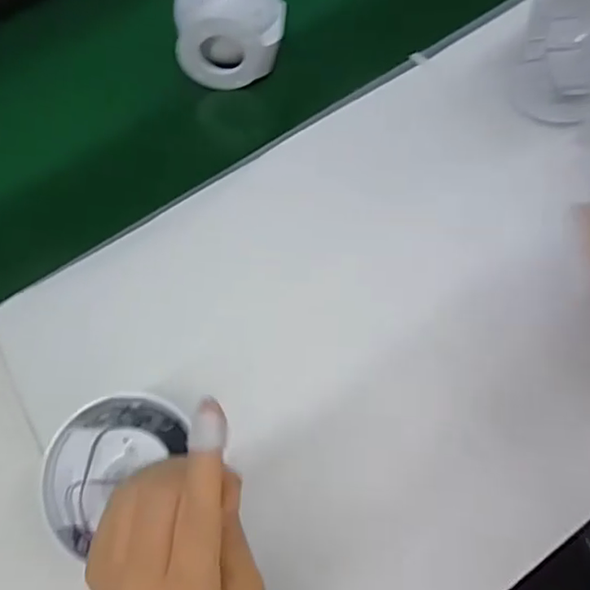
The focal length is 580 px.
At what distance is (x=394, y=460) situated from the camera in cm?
46.8

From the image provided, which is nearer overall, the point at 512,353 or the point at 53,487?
the point at 53,487

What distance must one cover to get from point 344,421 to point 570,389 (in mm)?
167

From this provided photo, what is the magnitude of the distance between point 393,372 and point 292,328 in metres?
0.088

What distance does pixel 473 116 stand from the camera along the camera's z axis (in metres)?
0.545

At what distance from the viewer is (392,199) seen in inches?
20.28

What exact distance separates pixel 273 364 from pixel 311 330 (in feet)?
0.142

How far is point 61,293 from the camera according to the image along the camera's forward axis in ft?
1.549

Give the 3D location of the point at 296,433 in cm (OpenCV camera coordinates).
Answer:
(0.0, 10.8, 47.5)

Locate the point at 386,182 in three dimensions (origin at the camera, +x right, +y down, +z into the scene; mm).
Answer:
(82, -102, 518)

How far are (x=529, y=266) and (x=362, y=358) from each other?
15.1 cm

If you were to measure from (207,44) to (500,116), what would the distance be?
0.953 ft

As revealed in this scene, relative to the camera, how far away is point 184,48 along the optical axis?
1.774ft

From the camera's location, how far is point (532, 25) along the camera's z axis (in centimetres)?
55.1

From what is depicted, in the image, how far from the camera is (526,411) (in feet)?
1.485

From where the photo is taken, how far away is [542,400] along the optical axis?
450 millimetres

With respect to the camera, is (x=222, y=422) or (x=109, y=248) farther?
(x=109, y=248)

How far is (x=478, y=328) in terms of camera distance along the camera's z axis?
1.566 ft

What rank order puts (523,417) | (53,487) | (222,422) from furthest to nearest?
(523,417), (53,487), (222,422)

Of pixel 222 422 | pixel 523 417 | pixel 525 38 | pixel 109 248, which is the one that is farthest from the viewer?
pixel 525 38

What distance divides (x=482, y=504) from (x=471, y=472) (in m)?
0.022

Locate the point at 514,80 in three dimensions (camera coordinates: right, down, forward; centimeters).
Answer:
(21.2, -20.8, 55.4)

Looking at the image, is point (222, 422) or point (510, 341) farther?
point (510, 341)
